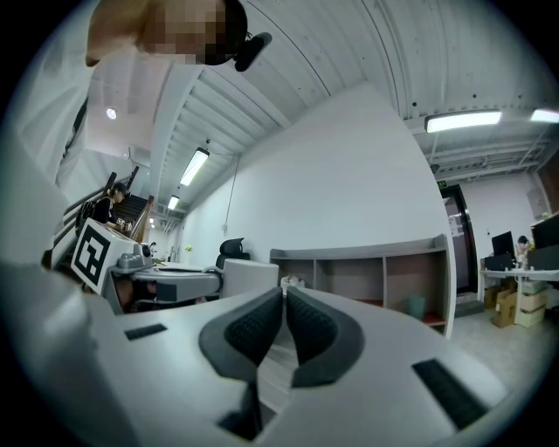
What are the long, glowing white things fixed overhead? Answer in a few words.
Ceiling lights.
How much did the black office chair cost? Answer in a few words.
Can't tell from the photo.
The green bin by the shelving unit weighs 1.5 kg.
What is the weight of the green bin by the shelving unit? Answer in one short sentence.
The green bin weighs 1.5 kg.
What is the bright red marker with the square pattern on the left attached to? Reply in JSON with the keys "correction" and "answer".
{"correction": "The square-patterned marker is black and white, not red.", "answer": "a white box-like object"}
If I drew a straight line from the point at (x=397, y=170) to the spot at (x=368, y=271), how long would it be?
56.4 cm
